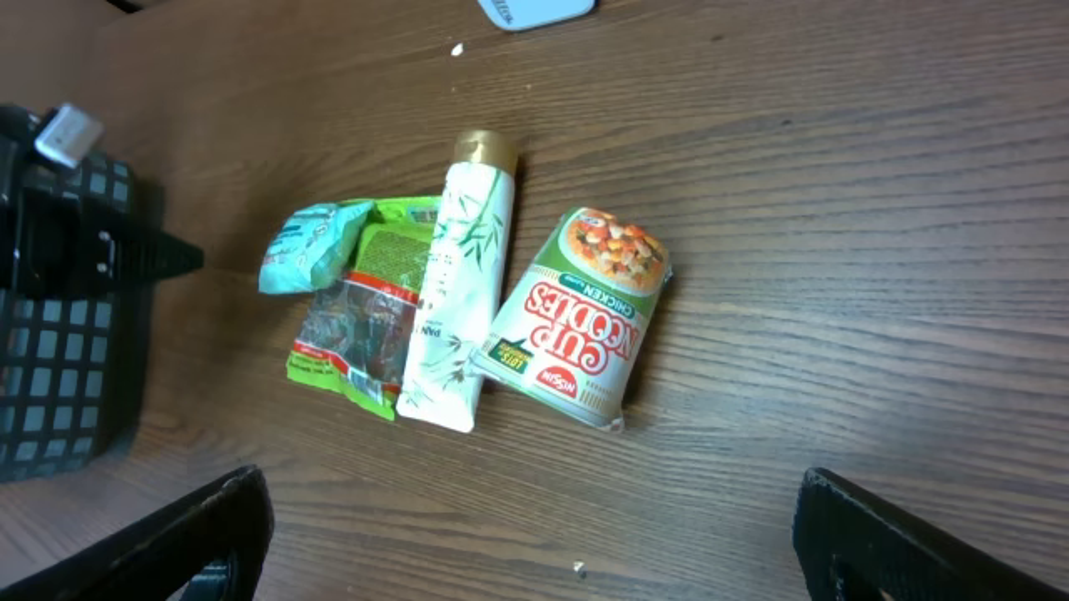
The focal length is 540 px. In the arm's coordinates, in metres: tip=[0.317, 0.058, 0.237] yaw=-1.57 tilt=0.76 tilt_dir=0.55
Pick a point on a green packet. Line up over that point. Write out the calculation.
Green packet: at (351, 348)
Spot straight below the gripper: (724, 435)
Offset right in the image ≈ -0.266 m
Offset up in the image ≈ 0.060 m
Image right, in the arm's axes = (cos(yaw), sin(yaw)) = (cos(-1.57), sin(-1.57)) = (0.001, -1.000)
Image up, in the arm's axes = (-sin(yaw), cos(yaw)) = (1.000, 0.001)
Move = offset right × image right + offset up × image up = -0.266 × (0.001, -1.000) + 0.060 × (1.000, 0.001) = (0.060, 0.266) m
Target = tip + move = (0.317, 0.058) + (0.060, 0.266) = (0.377, 0.324) m
Distance to move = √(0.060² + 0.266²) = 0.273 m
Lined up to begin with (within 0.02 m)? 0.273 ≥ 0.02, so no
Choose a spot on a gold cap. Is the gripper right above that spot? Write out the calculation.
Gold cap: at (485, 147)
Spot straight below the gripper: (724, 435)
Offset right in the image ≈ -0.142 m
Offset up in the image ≈ 0.193 m
Image right, in the arm's axes = (cos(yaw), sin(yaw)) = (cos(-1.57), sin(-1.57)) = (0.001, -1.000)
Image up, in the arm's axes = (-sin(yaw), cos(yaw)) = (1.000, 0.001)
Move = offset right × image right + offset up × image up = -0.142 × (0.001, -1.000) + 0.193 × (1.000, 0.001) = (0.193, 0.142) m
Target = tip + move = (0.317, 0.058) + (0.193, 0.142) = (0.510, 0.200) m
Distance to move = √(0.193² + 0.142²) = 0.240 m
Lined up (within 0.02 m)? 0.240 ≥ 0.02, so no
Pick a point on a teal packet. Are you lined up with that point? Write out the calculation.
Teal packet: at (309, 251)
Spot straight below the gripper: (724, 435)
Offset right in the image ≈ -0.292 m
Offset up in the image ≈ 0.134 m
Image right, in the arm's axes = (cos(yaw), sin(yaw)) = (cos(-1.57), sin(-1.57)) = (0.001, -1.000)
Image up, in the arm's axes = (-sin(yaw), cos(yaw)) = (1.000, 0.001)
Move = offset right × image right + offset up × image up = -0.292 × (0.001, -1.000) + 0.134 × (1.000, 0.001) = (0.134, 0.292) m
Target = tip + move = (0.317, 0.058) + (0.134, 0.292) = (0.451, 0.350) m
Distance to move = √(0.134² + 0.292²) = 0.321 m
Lined up (within 0.02 m)? 0.321 ≥ 0.02, so no
